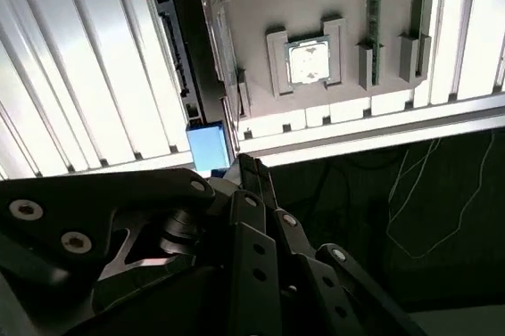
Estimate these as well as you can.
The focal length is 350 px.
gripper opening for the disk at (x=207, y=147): 2 cm
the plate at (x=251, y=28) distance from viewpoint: 30 cm
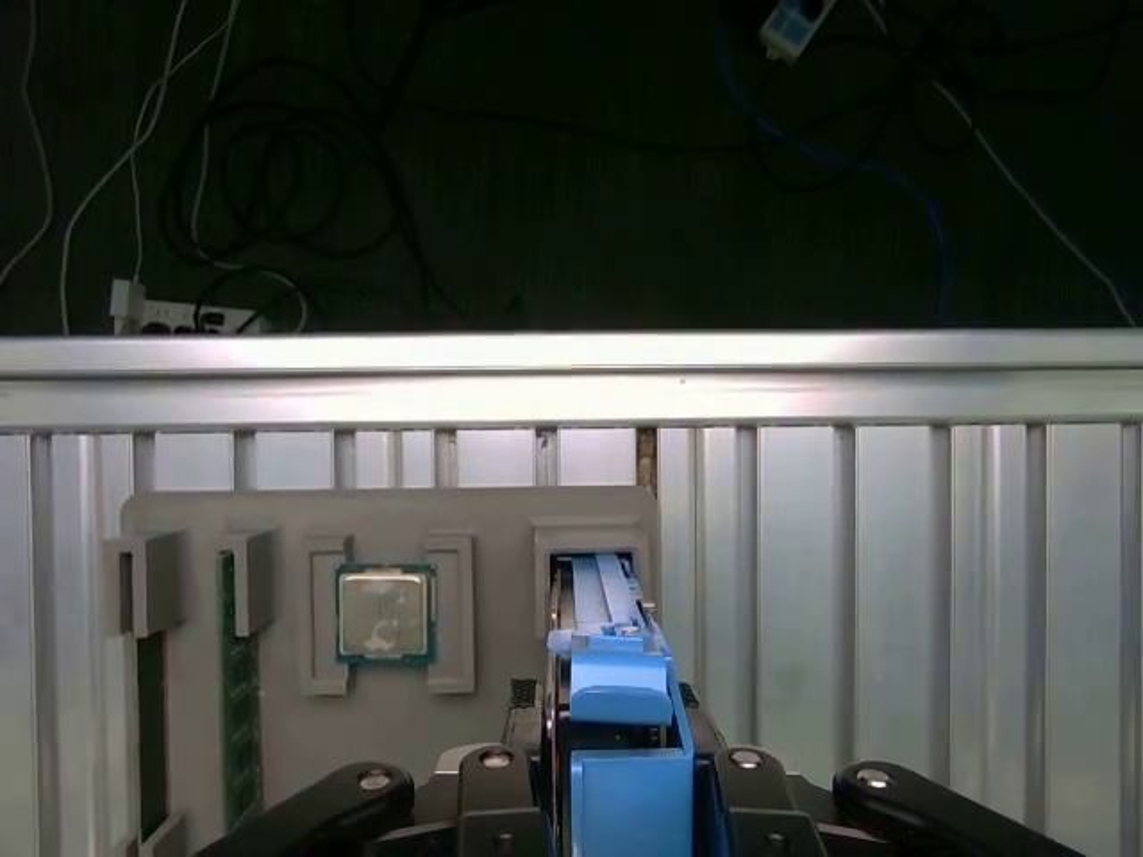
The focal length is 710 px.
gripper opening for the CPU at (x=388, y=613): 4 cm
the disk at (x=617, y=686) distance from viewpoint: 13 cm
